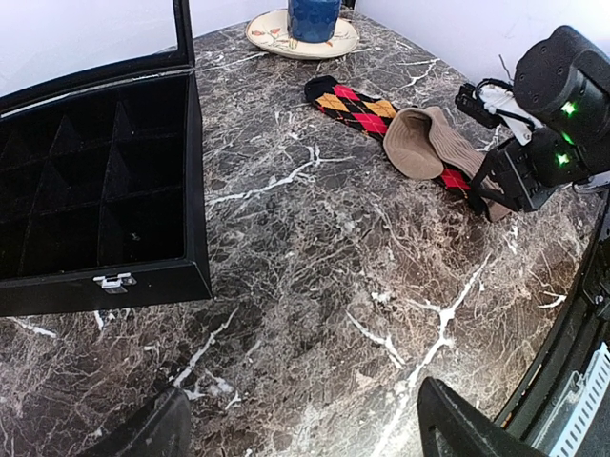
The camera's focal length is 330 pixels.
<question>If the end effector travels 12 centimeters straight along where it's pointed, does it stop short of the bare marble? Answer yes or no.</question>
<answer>yes</answer>
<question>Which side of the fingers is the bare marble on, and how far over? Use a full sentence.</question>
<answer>Relative to the jaws, the side-to-side position of the bare marble is 6.0 centimeters to the right.</answer>
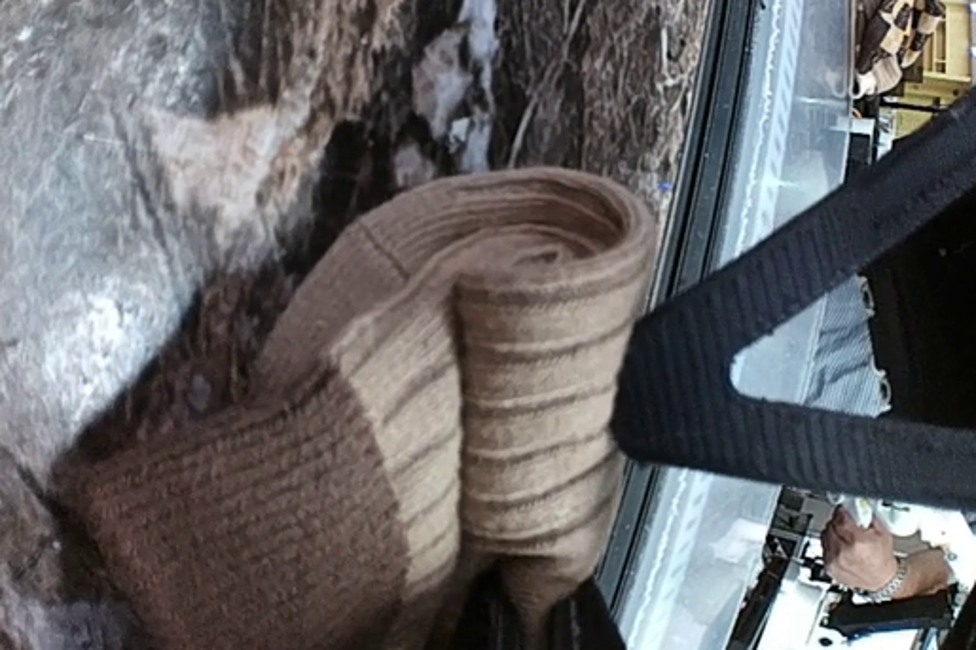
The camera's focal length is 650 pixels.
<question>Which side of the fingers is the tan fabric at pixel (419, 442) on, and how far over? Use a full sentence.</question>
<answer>Relative to the jaws, the side-to-side position of the tan fabric at pixel (419, 442) is 1.3 centimeters to the left.</answer>
